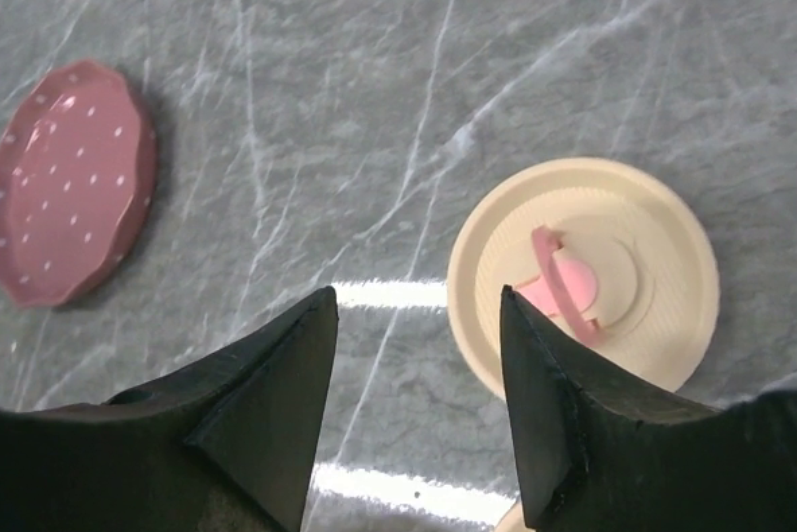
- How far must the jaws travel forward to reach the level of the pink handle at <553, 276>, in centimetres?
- approx. 3.7 cm
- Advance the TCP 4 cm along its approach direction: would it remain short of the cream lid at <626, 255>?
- yes
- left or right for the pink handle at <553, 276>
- right
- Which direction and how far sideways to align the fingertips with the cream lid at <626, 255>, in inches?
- right by 3.4 in
